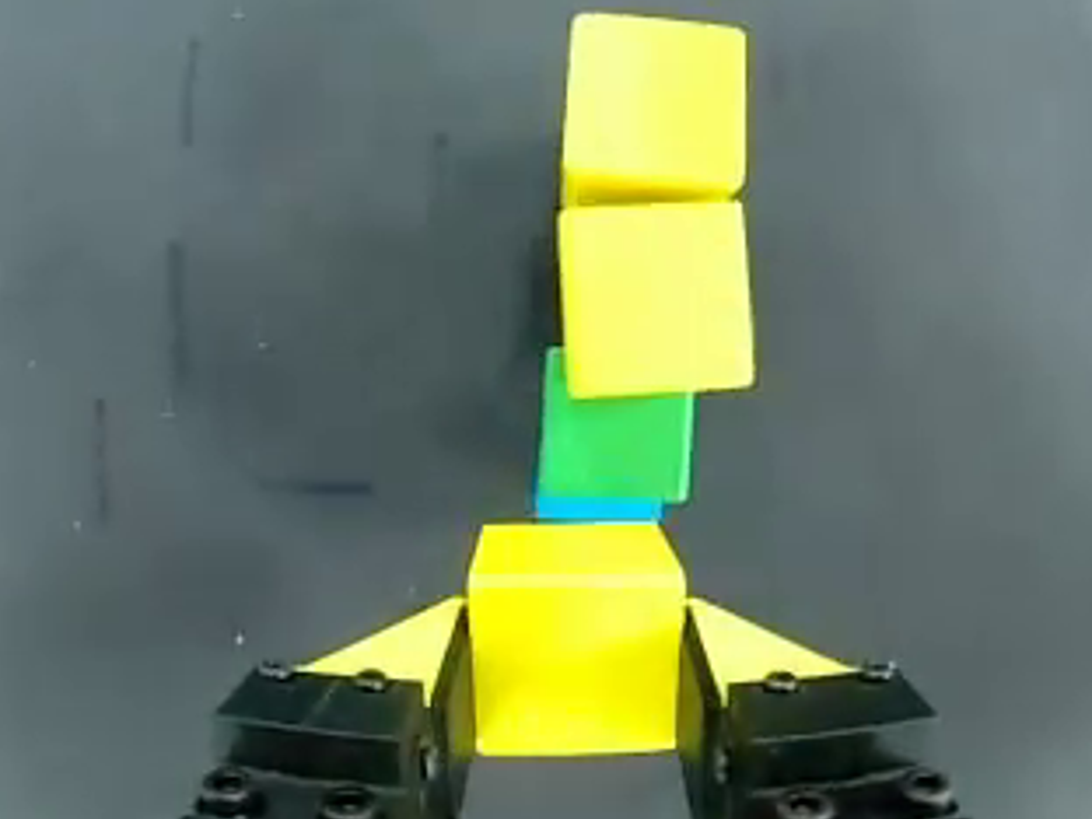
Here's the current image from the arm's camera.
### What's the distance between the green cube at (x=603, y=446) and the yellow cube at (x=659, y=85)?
About 7.0 centimetres, straight-line.

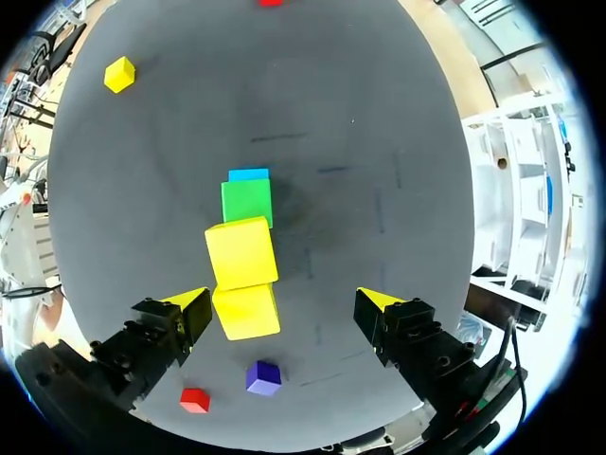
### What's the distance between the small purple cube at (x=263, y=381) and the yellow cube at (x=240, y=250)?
About 17.3 centimetres, straight-line.

